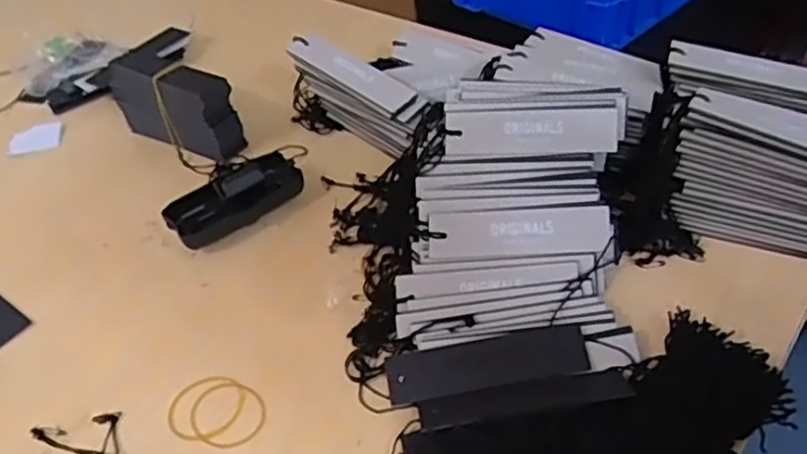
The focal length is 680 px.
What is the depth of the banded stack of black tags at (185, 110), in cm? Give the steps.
Edge pixels: (109, 81), (243, 129)
Physical span ≈ 13.3 cm
Span in the image = √((243 - 109)² + (129 - 81)²) = 142 px
Distance from the camera = focal length · physical span / span in the image = 680 · 13.3 / 142 = 63.7 cm
